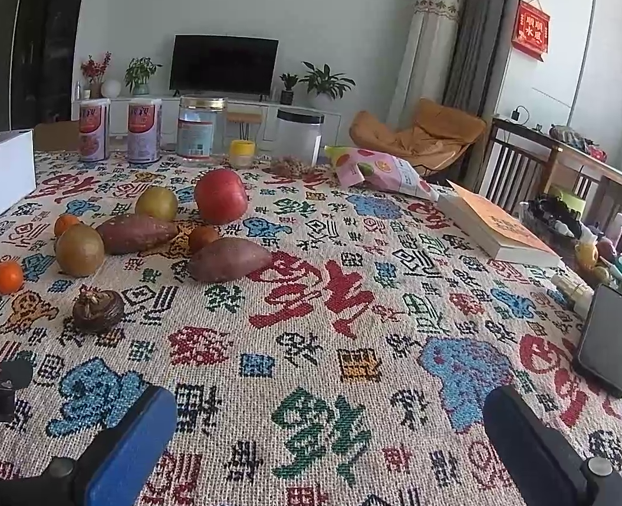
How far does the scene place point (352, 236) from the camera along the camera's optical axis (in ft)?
1.506

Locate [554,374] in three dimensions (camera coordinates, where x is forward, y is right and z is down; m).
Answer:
(0.268, 0.226, 0.108)

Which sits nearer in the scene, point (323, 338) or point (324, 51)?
point (323, 338)

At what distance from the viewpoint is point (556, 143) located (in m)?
1.595

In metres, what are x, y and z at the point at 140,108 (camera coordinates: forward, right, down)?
(0.560, -0.304, -0.260)

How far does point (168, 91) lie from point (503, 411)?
325.5 centimetres

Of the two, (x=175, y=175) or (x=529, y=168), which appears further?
(x=529, y=168)

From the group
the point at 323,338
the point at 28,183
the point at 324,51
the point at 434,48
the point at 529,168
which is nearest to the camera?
the point at 323,338

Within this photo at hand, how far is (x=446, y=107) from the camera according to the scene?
233.2cm

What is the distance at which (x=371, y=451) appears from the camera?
0.622ft

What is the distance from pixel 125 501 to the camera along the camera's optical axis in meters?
0.064

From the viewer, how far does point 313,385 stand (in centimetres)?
23.3

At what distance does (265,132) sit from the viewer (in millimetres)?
2797

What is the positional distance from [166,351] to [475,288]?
1.079 ft

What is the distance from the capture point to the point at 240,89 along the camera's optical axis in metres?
2.768

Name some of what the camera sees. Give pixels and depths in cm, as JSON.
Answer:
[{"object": "snack bag", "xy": [382, 170], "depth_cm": 62.7}, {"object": "book", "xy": [500, 229], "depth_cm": 48.8}, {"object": "phone", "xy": [609, 338], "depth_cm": 28.9}]

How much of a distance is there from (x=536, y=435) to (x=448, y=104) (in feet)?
9.589

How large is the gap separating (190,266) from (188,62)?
295.6cm
